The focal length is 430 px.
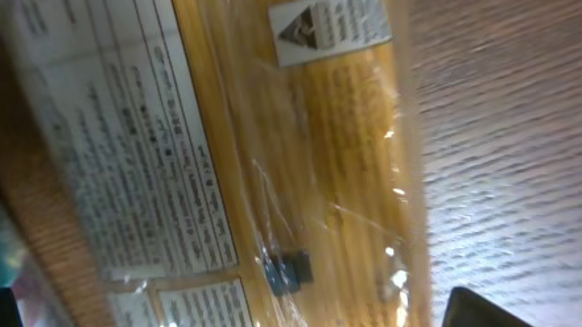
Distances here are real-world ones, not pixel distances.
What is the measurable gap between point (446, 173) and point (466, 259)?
0.029m

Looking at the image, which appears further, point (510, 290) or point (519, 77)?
point (510, 290)

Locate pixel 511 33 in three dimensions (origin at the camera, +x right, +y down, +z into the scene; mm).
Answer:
(55, -33, 114)

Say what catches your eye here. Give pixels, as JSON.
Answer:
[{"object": "pasta packet", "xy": [331, 169]}]

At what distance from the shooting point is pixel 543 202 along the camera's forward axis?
0.131 meters

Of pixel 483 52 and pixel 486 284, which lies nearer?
pixel 483 52

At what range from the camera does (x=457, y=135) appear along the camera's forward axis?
4.78 inches

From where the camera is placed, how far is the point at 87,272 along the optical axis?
121mm

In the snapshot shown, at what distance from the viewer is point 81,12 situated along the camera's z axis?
0.237 feet

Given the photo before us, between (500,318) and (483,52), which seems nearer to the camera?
(500,318)

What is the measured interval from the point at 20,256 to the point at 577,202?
159 millimetres

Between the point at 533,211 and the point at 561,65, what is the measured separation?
41 mm

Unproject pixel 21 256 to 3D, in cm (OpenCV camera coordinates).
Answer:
(-7.7, 2.7, 11.4)

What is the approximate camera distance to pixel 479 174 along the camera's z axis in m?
0.126

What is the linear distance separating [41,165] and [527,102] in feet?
0.431

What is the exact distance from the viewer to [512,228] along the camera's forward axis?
13.3cm

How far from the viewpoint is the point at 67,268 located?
0.393ft

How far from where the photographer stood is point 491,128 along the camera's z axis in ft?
0.400
